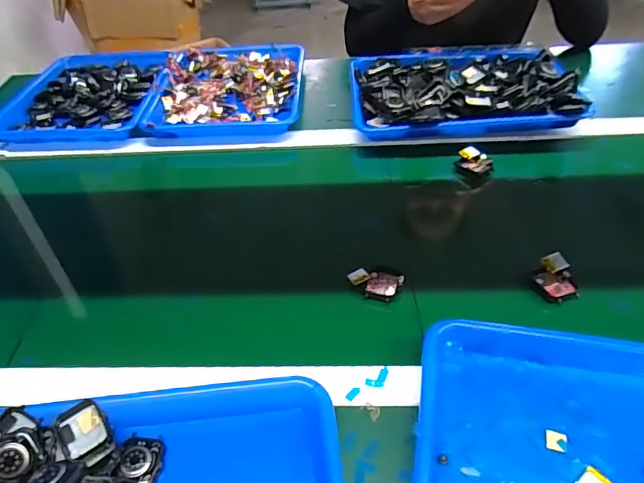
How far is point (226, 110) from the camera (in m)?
0.79
